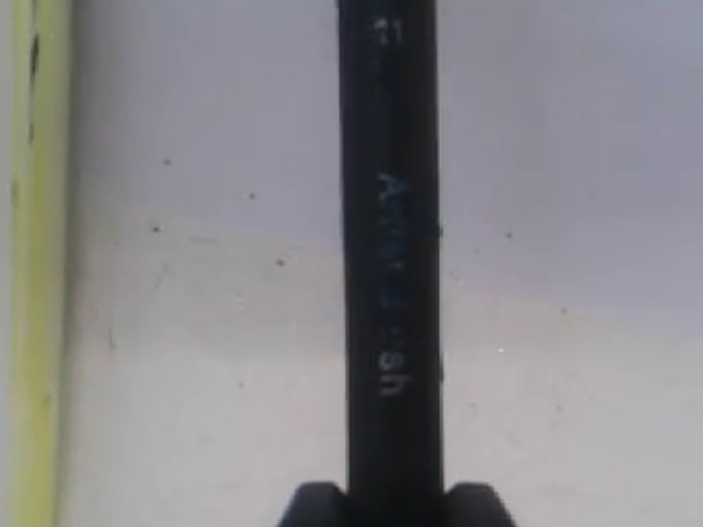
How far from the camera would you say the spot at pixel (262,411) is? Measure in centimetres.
About 17.5 cm from the camera.
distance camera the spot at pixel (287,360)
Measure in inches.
About 6.8 in from the camera.
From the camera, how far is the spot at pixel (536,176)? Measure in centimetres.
I'd say 16.8 cm.
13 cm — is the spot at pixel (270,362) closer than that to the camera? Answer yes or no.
no
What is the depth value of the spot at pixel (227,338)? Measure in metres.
It's 0.173 m away.
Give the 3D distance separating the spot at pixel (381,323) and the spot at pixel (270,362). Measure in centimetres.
Somewhere around 7.0 cm.
